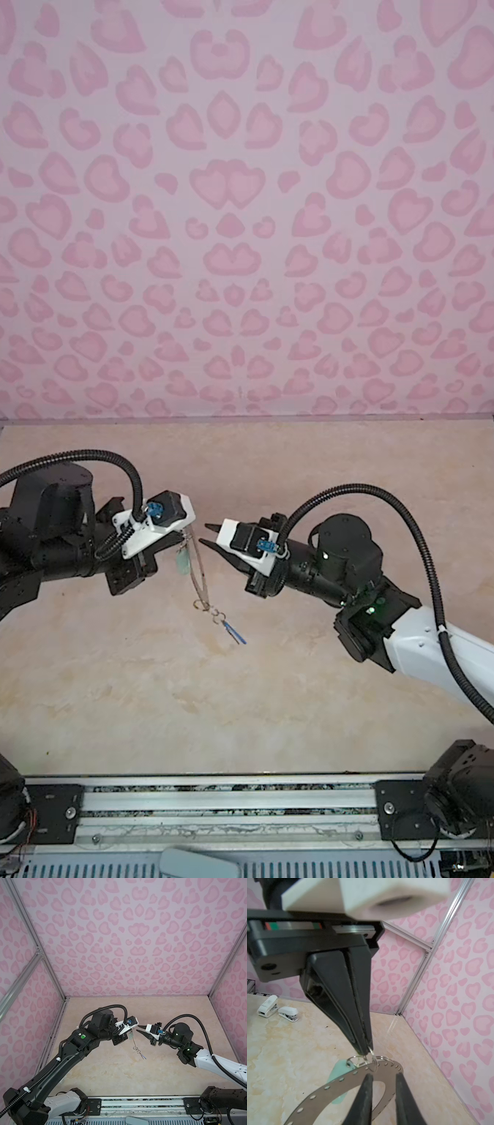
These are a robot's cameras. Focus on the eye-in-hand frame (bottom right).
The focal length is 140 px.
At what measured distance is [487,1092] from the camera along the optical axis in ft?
1.401

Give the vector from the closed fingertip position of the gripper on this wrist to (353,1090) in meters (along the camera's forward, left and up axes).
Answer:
(0.282, 0.052, -0.170)

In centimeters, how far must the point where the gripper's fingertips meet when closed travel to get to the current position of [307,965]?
8.9

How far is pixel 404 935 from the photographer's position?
0.633 metres

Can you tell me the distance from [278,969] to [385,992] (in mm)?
732

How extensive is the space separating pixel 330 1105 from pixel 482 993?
0.600 meters

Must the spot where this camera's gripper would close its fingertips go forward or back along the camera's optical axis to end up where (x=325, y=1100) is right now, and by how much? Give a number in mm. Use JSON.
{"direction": "forward", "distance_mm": 20}

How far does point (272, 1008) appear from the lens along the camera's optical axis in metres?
0.496

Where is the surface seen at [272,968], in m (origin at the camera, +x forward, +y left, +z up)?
(0.090, 0.058, 0.018)

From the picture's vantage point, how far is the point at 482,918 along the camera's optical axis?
1.720 ft

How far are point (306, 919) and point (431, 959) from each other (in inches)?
30.00

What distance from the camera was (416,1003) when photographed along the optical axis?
78.6 centimetres

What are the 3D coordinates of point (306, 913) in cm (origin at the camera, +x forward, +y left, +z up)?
(9.2, 4.0, 5.1)

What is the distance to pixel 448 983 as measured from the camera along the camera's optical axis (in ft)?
2.046

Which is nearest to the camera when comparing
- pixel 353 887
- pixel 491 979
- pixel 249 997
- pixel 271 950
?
pixel 353 887

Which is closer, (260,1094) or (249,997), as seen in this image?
(260,1094)

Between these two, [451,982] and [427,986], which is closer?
[451,982]

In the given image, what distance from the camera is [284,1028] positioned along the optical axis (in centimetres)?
46.2

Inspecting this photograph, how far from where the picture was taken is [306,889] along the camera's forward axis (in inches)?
2.77

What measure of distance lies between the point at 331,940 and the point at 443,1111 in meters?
0.543

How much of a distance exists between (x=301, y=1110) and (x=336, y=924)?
0.130 meters

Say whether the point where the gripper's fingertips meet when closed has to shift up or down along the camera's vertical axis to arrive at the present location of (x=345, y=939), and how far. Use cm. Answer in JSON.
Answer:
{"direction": "up", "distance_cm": 9.2}

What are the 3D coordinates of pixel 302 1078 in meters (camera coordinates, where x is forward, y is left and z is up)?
(0.359, 0.166, -0.179)

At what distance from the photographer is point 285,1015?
497mm

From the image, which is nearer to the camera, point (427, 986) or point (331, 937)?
point (331, 937)

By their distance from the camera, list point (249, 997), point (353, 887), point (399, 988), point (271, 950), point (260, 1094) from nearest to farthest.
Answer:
point (353, 887) → point (271, 950) → point (260, 1094) → point (249, 997) → point (399, 988)

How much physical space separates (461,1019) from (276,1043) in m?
0.656
